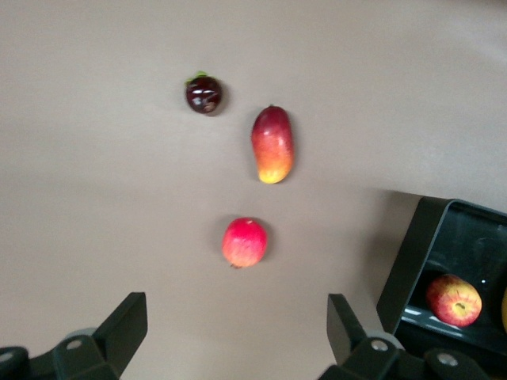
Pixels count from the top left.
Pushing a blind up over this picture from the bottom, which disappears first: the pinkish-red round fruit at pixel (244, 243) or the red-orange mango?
the pinkish-red round fruit
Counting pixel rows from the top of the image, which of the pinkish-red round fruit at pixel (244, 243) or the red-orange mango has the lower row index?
the red-orange mango
